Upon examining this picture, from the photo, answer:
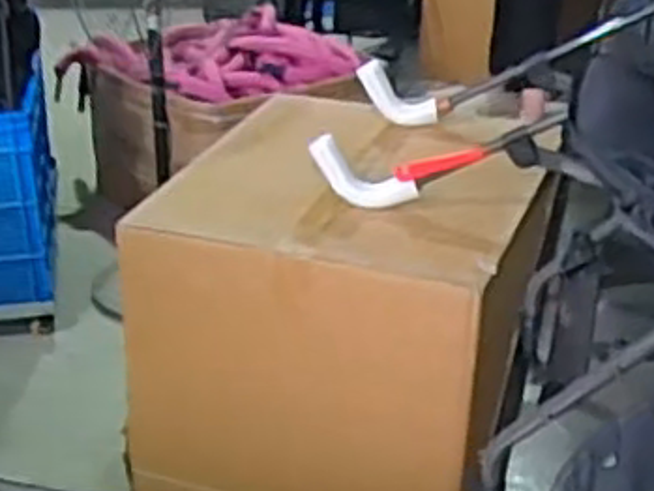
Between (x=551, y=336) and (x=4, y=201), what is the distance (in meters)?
1.686

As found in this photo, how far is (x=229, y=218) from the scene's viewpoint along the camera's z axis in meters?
1.803

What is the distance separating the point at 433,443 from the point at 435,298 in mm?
233

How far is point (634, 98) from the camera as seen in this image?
1.142m

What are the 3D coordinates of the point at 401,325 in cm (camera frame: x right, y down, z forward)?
(10.8, 11.7, 164.8)

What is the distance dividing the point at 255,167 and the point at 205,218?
0.586ft

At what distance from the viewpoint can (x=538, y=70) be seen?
6.813 ft

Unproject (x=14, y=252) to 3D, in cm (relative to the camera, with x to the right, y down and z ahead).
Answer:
(-78.9, 1.7, 282.0)

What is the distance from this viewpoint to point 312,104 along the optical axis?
2.147 m

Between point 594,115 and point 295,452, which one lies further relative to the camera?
point 295,452

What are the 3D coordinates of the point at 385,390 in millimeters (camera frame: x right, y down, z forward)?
(87, 219, 1698)

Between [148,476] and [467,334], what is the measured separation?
2.056ft

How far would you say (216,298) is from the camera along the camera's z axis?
1.699m

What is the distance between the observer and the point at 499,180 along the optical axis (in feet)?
6.147

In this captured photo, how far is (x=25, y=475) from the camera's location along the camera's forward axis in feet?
8.790

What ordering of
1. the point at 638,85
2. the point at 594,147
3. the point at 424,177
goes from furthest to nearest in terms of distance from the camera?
the point at 424,177, the point at 638,85, the point at 594,147

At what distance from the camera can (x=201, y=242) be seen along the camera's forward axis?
165.9 centimetres

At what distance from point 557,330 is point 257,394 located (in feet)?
1.689

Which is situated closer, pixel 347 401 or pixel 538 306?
pixel 538 306

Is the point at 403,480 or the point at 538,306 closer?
the point at 538,306

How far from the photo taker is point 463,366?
1646 mm

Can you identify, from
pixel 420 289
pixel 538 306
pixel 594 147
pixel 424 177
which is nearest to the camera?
pixel 594 147

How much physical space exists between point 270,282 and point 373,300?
15.5 cm
